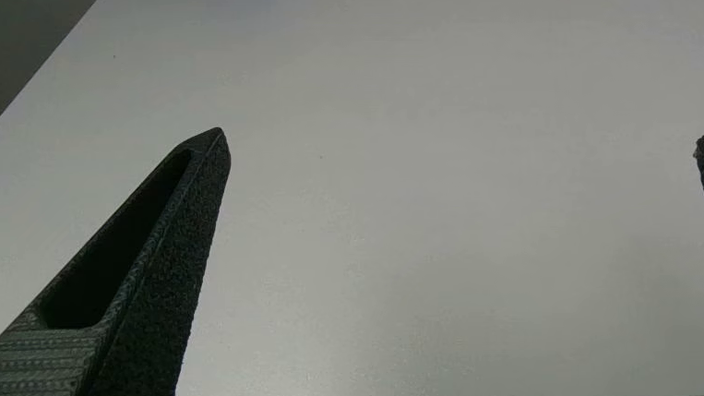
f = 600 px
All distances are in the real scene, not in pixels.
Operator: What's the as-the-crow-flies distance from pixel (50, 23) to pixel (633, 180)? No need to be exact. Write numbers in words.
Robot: Eight hundred fifty-one millimetres
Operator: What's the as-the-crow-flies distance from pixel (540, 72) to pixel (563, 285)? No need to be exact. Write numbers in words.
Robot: One hundred fifty-seven millimetres
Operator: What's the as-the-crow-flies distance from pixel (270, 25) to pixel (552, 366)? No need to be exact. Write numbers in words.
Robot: Three hundred thirty-one millimetres
